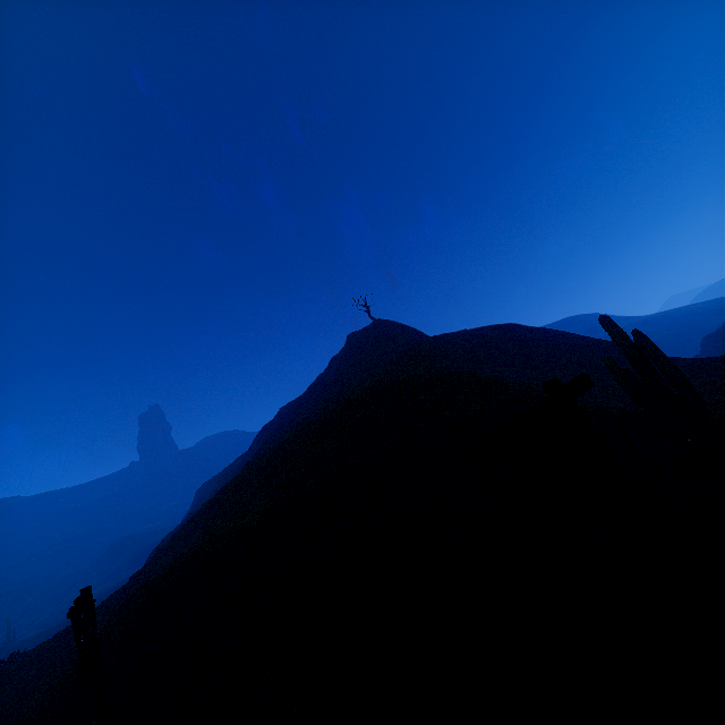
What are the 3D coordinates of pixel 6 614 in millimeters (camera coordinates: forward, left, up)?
(75000, 73711, -52148)

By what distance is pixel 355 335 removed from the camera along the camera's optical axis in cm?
4216

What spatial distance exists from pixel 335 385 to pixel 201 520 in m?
16.8

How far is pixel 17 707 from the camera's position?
16.2 metres

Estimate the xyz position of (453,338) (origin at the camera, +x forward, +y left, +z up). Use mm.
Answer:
(29203, -7346, 1962)

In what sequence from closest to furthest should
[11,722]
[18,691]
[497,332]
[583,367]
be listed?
[11,722] < [18,691] < [583,367] < [497,332]

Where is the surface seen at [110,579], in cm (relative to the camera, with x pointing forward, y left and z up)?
(7819, 5436, -4679)

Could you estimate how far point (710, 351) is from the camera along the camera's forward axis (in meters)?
64.9

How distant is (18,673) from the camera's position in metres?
19.0

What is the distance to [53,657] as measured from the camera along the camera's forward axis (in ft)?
63.1

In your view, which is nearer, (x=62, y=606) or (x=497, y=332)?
(x=497, y=332)

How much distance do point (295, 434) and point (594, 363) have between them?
20.9m

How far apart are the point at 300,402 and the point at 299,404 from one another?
1.42 feet

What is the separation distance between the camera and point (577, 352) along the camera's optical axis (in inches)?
1089

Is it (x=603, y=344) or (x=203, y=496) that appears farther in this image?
(x=203, y=496)

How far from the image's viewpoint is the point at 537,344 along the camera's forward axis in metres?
29.2

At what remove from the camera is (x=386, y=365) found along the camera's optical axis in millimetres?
25141

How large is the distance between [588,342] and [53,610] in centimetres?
10413

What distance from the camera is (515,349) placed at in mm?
29328

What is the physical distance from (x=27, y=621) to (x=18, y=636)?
5.34m

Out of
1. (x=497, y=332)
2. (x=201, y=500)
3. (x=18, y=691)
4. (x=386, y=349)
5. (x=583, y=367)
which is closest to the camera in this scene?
(x=18, y=691)

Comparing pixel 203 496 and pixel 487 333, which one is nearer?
pixel 487 333

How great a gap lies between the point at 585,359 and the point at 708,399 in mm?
10644
